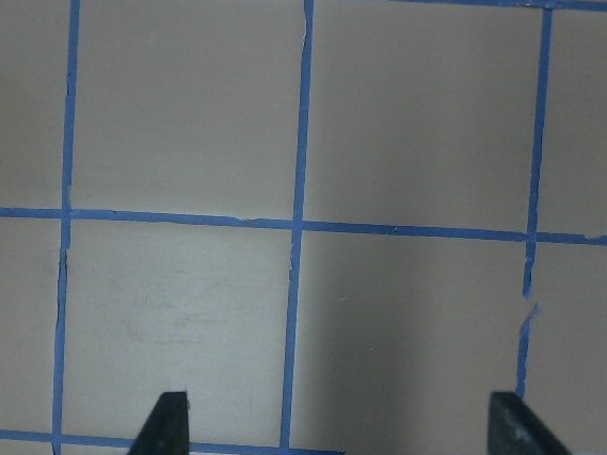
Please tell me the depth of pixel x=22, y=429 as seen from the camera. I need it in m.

around 0.511 metres

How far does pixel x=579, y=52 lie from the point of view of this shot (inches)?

around 19.8 inches

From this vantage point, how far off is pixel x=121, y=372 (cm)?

around 51.0 centimetres

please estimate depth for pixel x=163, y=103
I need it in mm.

around 502 millimetres

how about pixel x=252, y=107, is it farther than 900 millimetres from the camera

nope

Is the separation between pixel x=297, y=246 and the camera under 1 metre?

yep

